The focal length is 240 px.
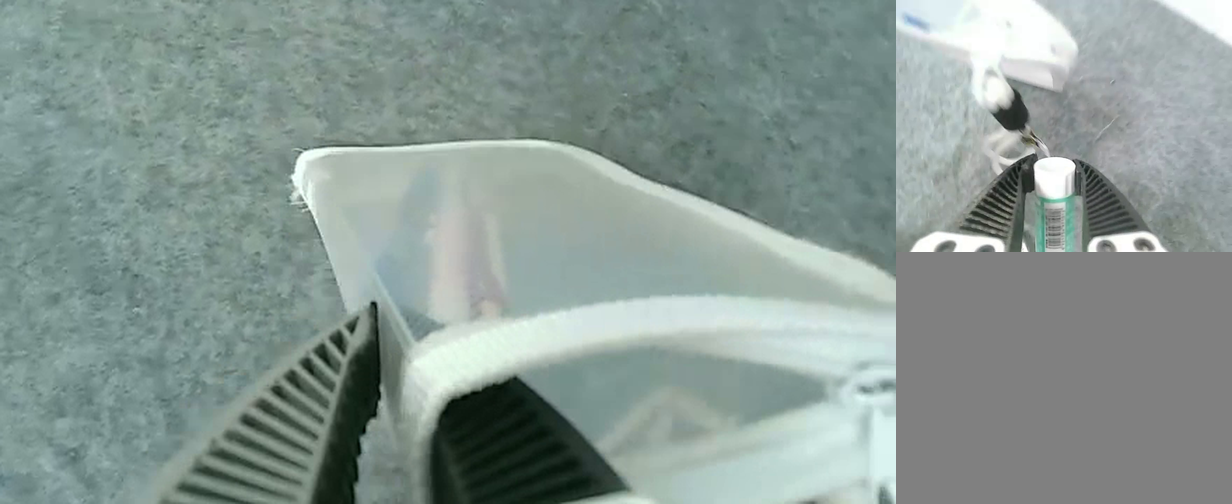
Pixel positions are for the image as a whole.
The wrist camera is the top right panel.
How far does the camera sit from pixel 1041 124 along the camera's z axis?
0.288 metres

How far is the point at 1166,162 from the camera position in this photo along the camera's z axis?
0.918 ft

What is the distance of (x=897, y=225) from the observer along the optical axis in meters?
0.236

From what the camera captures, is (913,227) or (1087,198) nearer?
(1087,198)

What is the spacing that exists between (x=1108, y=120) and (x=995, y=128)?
0.138 metres

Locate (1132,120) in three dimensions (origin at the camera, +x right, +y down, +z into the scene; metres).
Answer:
(0.080, -0.008, 0.298)

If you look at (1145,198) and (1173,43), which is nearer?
(1145,198)

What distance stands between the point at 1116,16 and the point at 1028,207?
1.002 ft

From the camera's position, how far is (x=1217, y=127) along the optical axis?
30.3 cm

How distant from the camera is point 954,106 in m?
0.293

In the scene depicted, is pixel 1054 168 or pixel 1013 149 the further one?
pixel 1013 149

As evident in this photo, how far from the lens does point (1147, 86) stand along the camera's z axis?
1.050ft

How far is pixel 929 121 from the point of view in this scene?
28.4 cm

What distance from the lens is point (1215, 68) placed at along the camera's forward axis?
34.1 cm

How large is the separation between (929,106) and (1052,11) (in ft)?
0.728

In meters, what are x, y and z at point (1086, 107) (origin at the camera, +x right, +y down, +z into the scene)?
(0.022, -0.023, 0.301)

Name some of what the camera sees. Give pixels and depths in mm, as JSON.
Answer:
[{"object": "glue stick", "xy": [1052, 220], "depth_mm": 120}]

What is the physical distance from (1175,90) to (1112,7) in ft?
0.549
